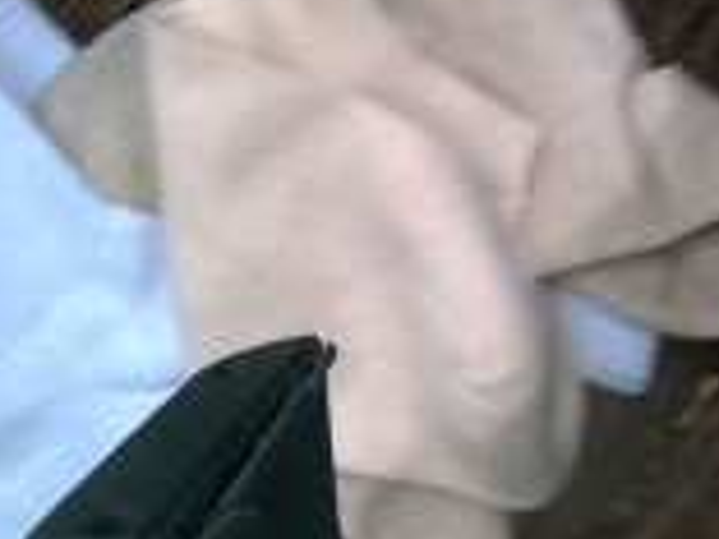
The depth of the surface at (x=583, y=320) is twenty-three centimetres.
The Euclidean distance from the surface at (x=53, y=209) to the beige sock located at (x=403, y=218) measures eight centimetres.
Given the beige sock located at (x=403, y=218) and the surface at (x=712, y=57), the farther one from the lens is the surface at (x=712, y=57).
When the surface at (x=200, y=85) and the surface at (x=629, y=2) are compared by distance to the camera, the closer is the surface at (x=200, y=85).
From the look of it, the surface at (x=453, y=191) is twenty centimetres from the camera.
The z-distance from the camera to the surface at (x=186, y=48) is twenty-one centimetres.
The distance from the surface at (x=453, y=191) to the surface at (x=186, y=48) is six centimetres.
The distance between the lens and the surface at (x=53, y=209) is twenty-three centimetres.
